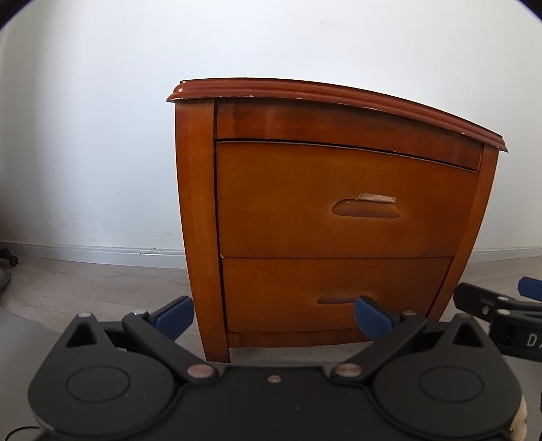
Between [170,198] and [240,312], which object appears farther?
[170,198]

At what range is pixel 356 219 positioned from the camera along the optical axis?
329mm

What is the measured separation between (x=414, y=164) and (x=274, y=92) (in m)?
0.20

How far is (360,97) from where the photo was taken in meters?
0.25

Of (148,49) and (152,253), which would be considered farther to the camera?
(152,253)

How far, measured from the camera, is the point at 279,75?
22.83 inches

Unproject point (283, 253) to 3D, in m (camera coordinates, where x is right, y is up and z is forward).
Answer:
(0.013, -0.032, 0.347)

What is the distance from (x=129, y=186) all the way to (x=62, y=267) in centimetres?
44.5

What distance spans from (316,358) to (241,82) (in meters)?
0.53

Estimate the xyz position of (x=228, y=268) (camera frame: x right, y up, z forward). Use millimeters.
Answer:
(-64, -55, 354)

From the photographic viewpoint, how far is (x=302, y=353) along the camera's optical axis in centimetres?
51.0

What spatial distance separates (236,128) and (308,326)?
0.34 metres

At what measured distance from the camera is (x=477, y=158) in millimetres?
292

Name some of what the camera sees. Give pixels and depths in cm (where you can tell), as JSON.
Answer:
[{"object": "chair caster", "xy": [11, 261]}, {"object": "brown wooden nightstand", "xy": [322, 210], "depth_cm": 32.2}]

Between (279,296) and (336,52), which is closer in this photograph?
(279,296)

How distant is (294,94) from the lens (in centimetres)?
24.4

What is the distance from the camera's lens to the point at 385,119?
0.27 metres

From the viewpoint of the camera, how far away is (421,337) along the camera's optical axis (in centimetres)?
7.9
